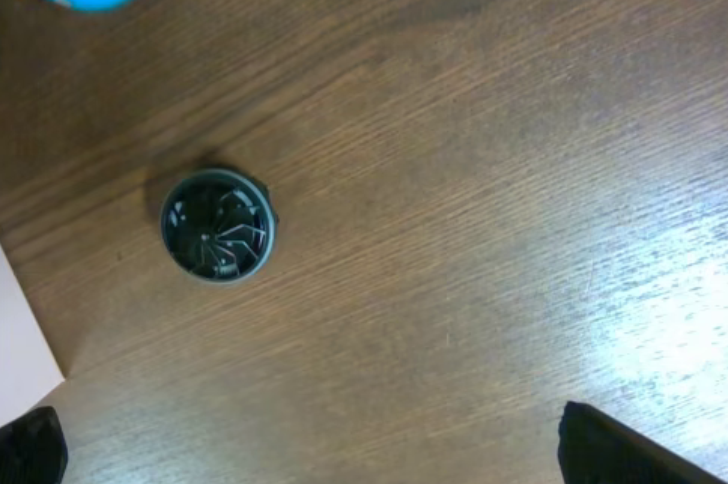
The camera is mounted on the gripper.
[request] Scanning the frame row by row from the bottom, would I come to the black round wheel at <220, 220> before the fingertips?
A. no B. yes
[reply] A
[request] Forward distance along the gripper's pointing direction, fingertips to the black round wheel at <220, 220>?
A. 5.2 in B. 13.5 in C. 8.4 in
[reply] A
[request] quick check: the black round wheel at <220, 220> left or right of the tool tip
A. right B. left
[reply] B
